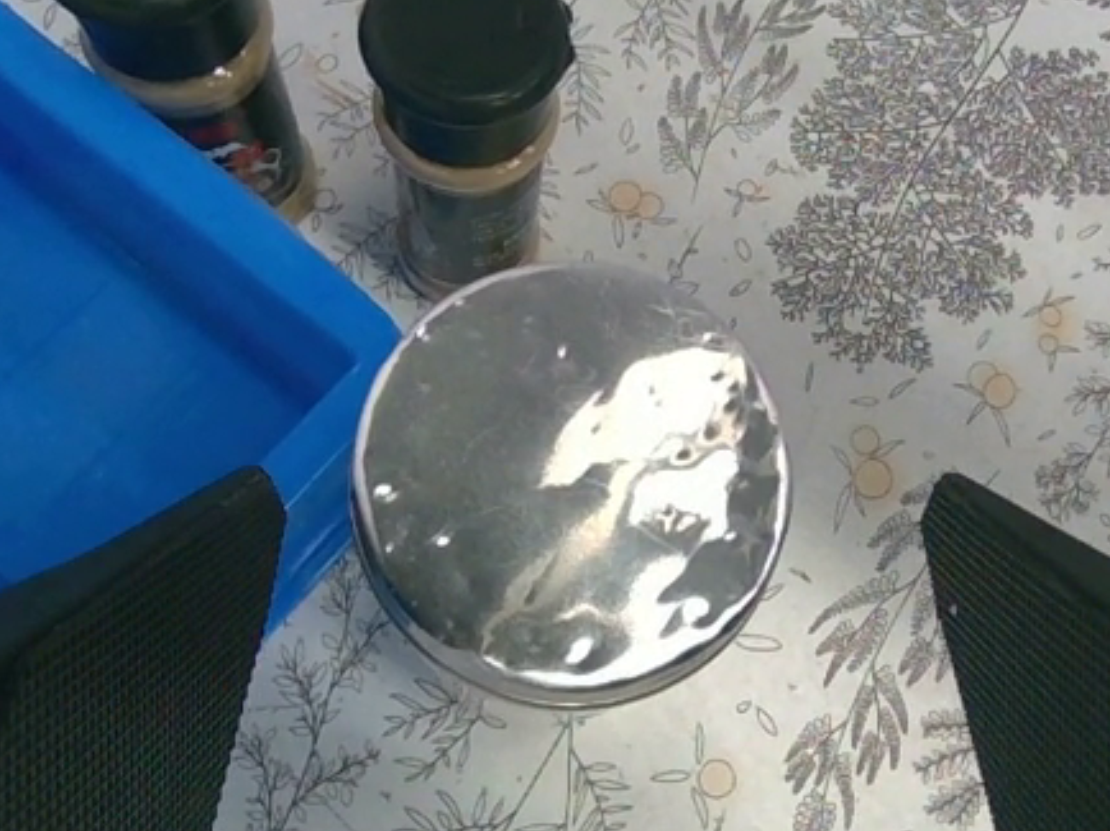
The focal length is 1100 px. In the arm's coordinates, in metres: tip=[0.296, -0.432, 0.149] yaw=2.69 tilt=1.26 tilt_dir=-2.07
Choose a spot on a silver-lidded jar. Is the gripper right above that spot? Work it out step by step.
Silver-lidded jar: pixel (566, 451)
Going straight down, the gripper lands at: (605, 492)
Gap right in the picture ~ -0.007 m
Gap up in the picture ~ 0.002 m
Picture right, in the arm's axes = (cos(yaw), sin(yaw)) = (cos(2.69), sin(2.69)) = (-0.900, 0.436)
Picture up, in the arm's axes = (-sin(yaw), cos(yaw)) = (-0.436, -0.900)
Move = gap right * picture right + gap up * picture up = -0.007 * (-0.900, 0.436) + 0.002 * (-0.436, -0.900) = (0.005, -0.005) m
Target = tip + move = (0.296, -0.432) + (0.005, -0.005) = (0.301, -0.437) m
Length of the move = sqrt(0.005**2 + (-0.005)**2) = 0.007 m
Lined up (within 0.02 m)? 0.007 < 0.02, so yes
